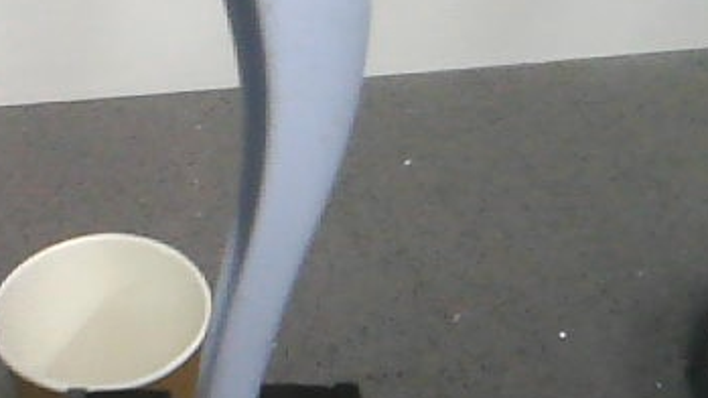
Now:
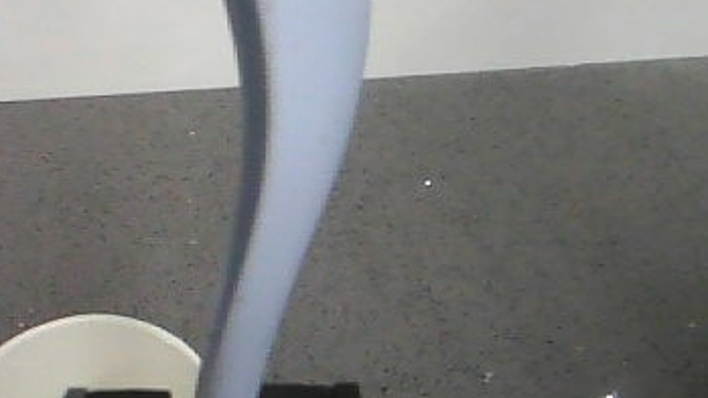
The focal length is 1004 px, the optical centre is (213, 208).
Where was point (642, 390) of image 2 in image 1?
[592, 326]
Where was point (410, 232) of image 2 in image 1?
[391, 203]
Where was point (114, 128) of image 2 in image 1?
[128, 124]
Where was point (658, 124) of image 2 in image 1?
[618, 110]
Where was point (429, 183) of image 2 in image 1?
[409, 163]
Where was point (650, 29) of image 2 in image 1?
[611, 27]
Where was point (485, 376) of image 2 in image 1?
[454, 317]
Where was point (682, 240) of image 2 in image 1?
[635, 205]
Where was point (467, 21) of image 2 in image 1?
[443, 23]
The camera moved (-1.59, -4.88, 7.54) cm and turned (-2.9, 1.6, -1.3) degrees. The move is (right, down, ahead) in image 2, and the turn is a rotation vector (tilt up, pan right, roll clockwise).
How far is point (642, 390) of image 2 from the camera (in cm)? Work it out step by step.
Same point in image 1: (592, 326)
Lens distortion: small
With the camera's turn undone = (592, 326) rotated by (2.9, -1.6, 1.3) degrees = (556, 282)
Parallax in y = 282 - 390 = -108 px
Pixels from centre = 282 - 208 = 74 px
Depth = (focal length * move down - pixels from centre * move ahead) / parallax = (1004 * (-4.88) - 74 * 7.54) / (-108) = (-4899.52 - 557.96) / (-108) = -5457.48 / (-108) = 50.5 cm
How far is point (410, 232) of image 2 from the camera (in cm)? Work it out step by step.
Same point in image 1: (391, 203)
Lens distortion: small
With the camera's turn undone = (391, 203) rotated by (2.9, -1.6, 1.3) degrees = (363, 156)
Parallax in y = 156 - 232 = -76 px
Pixels from centre = 156 - 208 = -52 px
Depth = (focal length * move down - pixels from centre * move ahead) / parallax = (1004 * (-4.88) - (-52) * 7.54) / (-76) = (-4899.52 - (-392.08)) / (-76) = -4507.44 / (-76) = 59.3 cm
